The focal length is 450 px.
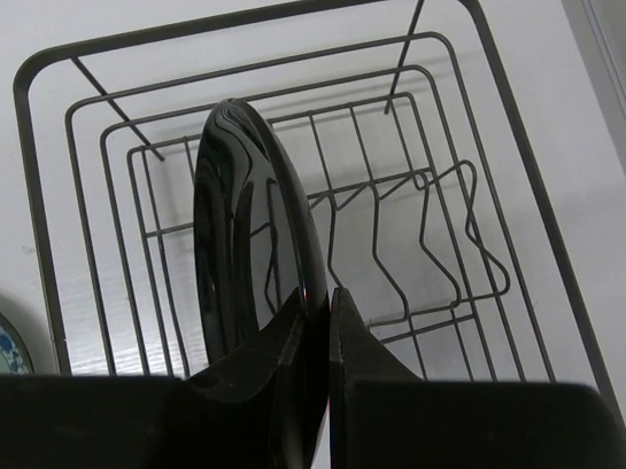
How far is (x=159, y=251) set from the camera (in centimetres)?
33.2

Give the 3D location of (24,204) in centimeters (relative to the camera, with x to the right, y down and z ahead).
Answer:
(-20.8, -2.1, 33.6)

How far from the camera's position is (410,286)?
0.33 m

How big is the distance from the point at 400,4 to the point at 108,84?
0.24 m

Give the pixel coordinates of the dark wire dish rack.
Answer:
(249, 21)

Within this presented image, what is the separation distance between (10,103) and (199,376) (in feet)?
1.19

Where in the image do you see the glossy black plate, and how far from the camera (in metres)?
(242, 233), 0.198 metres

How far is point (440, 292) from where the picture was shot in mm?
329

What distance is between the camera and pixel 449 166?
1.141 ft

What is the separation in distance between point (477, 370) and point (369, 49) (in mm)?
264

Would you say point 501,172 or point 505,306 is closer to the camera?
point 505,306

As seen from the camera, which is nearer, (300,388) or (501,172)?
(300,388)

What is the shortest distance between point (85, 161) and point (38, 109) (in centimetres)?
5.5

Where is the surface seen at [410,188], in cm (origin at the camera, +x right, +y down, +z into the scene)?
(7.5, -3.5, 34.4)

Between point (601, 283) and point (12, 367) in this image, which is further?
point (601, 283)

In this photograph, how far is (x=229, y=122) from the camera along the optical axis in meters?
0.18

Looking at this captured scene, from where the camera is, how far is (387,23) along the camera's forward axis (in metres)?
0.37

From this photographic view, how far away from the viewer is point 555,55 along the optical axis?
1.214 ft

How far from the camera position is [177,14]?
0.37m
